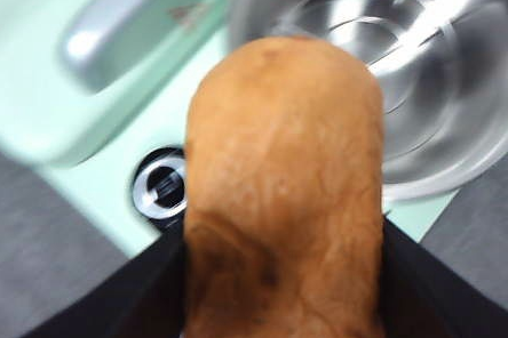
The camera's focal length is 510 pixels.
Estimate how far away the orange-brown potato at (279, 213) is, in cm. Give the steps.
Actual size ≈ 4.2 cm
Edge pixels: (185, 214), (381, 212)
Apparent size = √((381 - 185)² + (214 - 212)²) = 196 px
Distance from the camera = focal length · actual size / apparent size = 510 · 4.2 / 196 = 10.9 cm
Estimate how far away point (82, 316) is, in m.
0.08
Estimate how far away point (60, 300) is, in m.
0.35
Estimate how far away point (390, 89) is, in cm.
29.8
